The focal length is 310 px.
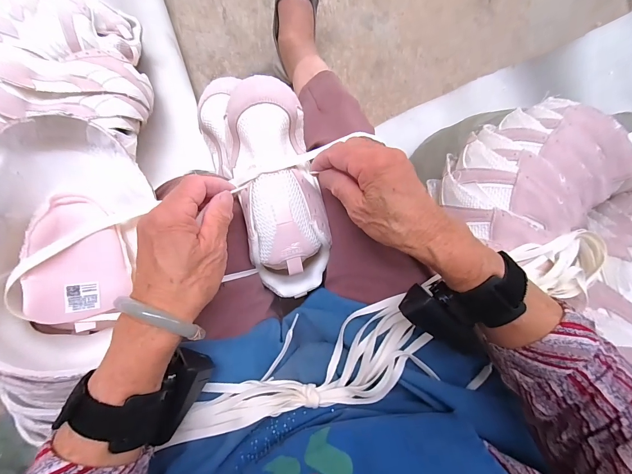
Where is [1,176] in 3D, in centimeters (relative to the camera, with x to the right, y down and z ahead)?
(-22.9, -4.4, 22.9)

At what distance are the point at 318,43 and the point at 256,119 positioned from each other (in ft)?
1.671

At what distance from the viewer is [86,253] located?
0.942ft

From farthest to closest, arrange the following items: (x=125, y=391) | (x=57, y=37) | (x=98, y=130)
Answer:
(x=57, y=37), (x=98, y=130), (x=125, y=391)

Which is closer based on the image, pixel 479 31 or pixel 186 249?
pixel 186 249

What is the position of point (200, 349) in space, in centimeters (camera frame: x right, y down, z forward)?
(-10.7, 10.4, 29.0)

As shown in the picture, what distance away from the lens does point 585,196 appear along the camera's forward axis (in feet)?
1.136

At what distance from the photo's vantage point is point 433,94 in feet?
2.354

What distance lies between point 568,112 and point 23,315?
58.5cm

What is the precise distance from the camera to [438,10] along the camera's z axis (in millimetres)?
720

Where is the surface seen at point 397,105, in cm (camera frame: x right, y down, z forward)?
(18.6, -29.9, 71.3)

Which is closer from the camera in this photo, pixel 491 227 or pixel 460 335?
pixel 460 335

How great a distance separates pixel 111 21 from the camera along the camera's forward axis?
0.536m

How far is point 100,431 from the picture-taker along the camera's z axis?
0.194 meters

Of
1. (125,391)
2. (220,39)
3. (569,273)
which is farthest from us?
(220,39)

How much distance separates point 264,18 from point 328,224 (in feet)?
1.868

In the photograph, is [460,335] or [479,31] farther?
[479,31]

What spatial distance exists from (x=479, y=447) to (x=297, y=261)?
21.2 cm

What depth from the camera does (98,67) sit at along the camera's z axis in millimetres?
498

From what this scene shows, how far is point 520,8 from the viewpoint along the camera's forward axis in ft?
2.463

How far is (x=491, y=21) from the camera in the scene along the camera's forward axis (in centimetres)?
72.4

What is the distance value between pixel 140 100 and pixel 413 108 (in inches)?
21.95

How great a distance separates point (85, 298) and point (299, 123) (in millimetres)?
265
